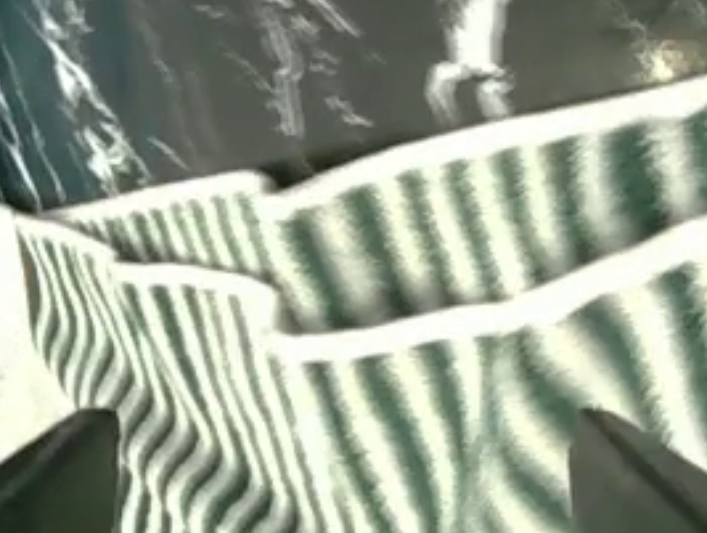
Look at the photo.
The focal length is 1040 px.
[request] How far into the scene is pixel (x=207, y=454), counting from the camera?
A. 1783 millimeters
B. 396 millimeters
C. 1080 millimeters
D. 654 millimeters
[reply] B.
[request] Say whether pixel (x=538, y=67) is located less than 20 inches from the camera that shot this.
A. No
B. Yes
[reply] B.
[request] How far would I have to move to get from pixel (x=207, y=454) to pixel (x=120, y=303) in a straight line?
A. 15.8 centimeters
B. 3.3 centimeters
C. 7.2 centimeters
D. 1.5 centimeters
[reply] C.
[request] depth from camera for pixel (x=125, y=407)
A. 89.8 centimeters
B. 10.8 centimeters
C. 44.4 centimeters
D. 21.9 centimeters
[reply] C.
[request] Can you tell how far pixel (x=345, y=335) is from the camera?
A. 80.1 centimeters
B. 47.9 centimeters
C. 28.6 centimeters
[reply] C.
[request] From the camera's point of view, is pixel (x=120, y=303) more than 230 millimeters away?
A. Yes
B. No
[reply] A.
